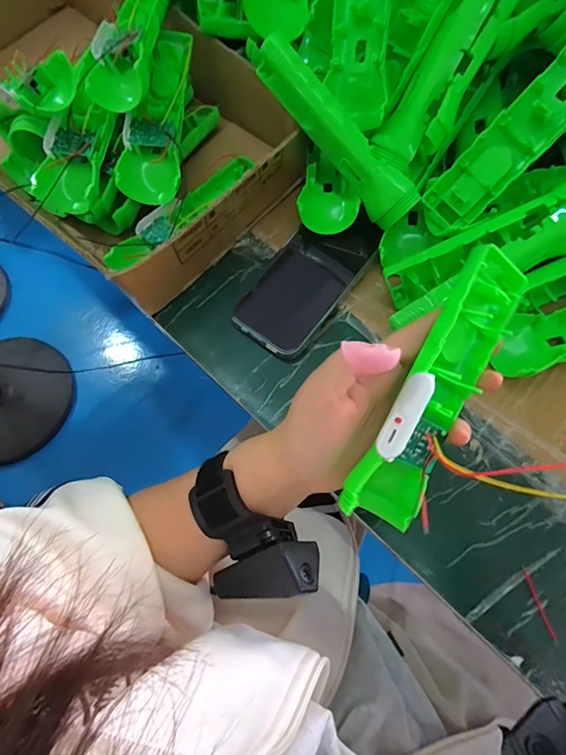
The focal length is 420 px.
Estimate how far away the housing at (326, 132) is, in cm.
33.0
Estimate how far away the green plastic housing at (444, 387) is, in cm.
23.7
